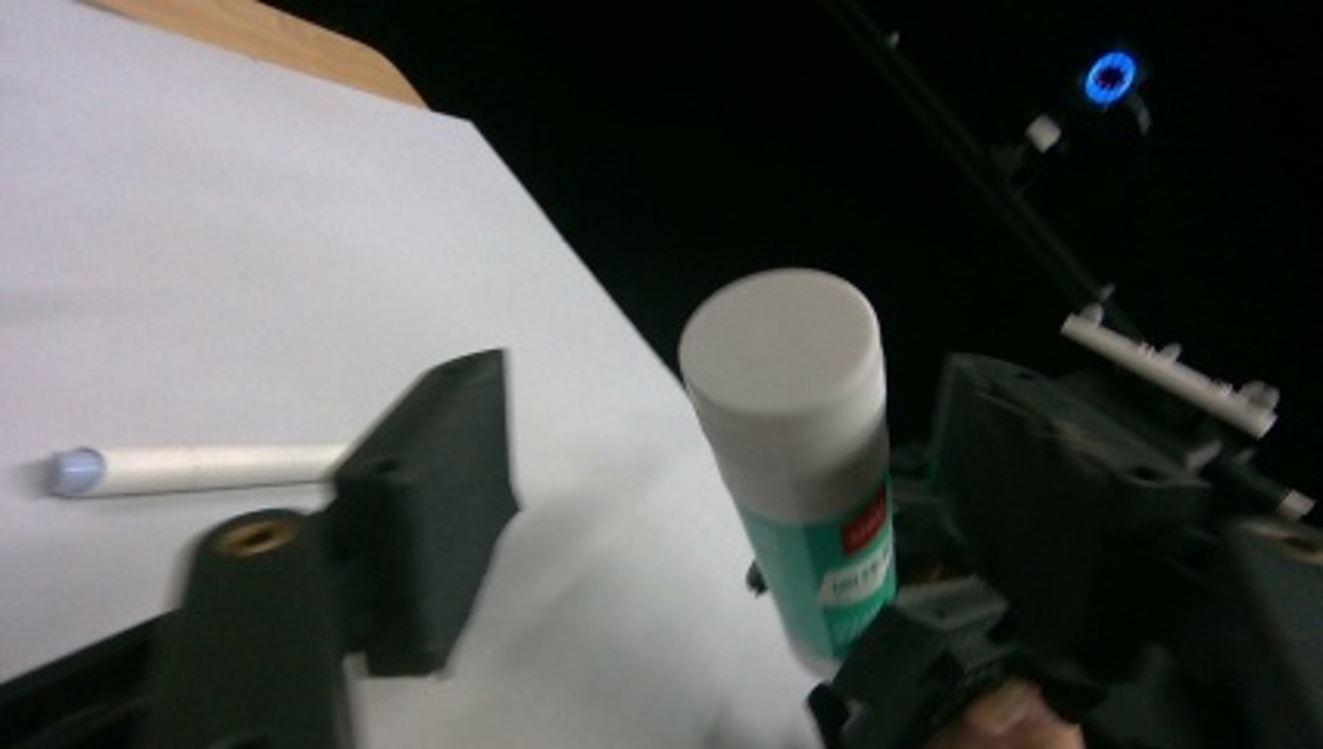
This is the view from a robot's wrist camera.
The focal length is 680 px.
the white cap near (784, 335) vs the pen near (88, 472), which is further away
The pen.
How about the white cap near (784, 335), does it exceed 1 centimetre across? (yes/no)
Yes.
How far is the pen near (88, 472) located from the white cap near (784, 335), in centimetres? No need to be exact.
18 centimetres.
